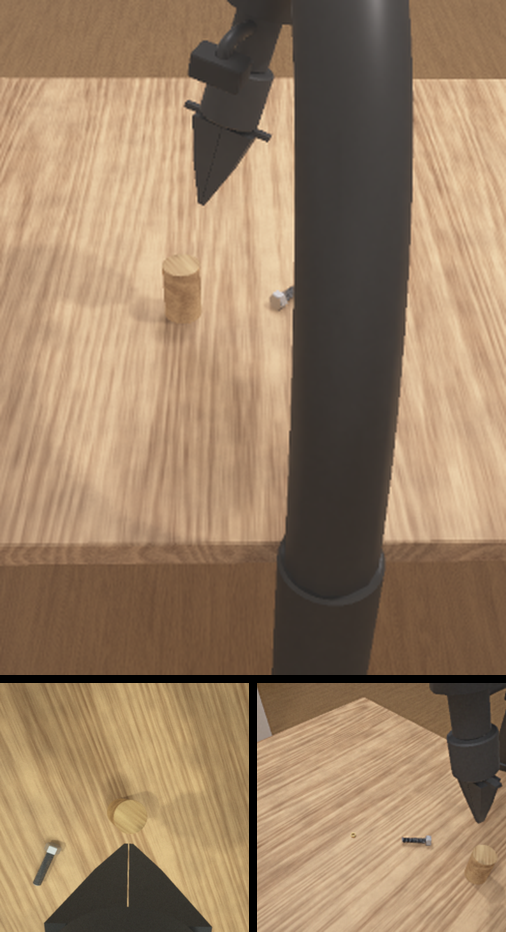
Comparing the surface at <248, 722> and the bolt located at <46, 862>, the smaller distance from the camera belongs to the bolt located at <46, 862>.
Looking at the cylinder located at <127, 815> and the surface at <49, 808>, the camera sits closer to the cylinder located at <127, 815>.
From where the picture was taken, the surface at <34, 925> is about 0.289 metres away.
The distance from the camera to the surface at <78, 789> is 0.290 metres.
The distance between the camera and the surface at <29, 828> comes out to 0.280 metres.
